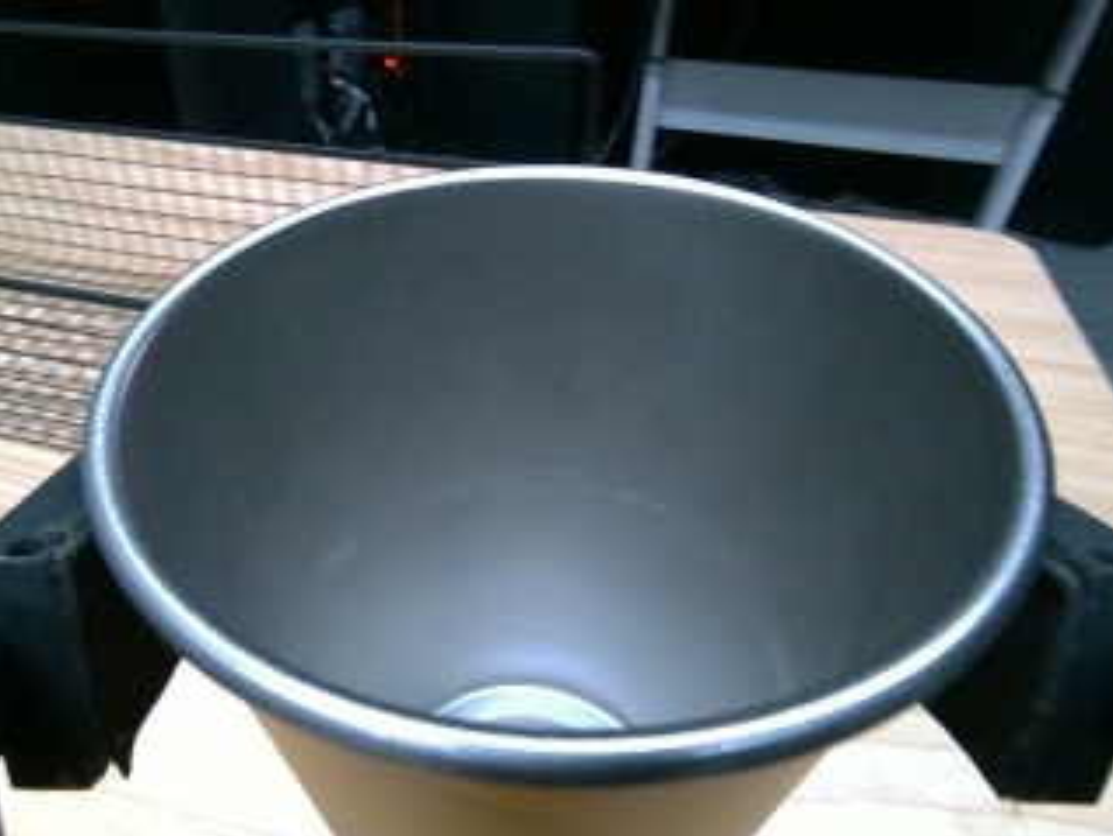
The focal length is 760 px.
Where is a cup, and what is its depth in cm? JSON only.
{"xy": [572, 487], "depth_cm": 12.4}
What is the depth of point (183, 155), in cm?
54.2
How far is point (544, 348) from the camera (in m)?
0.11
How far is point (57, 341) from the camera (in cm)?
35.2
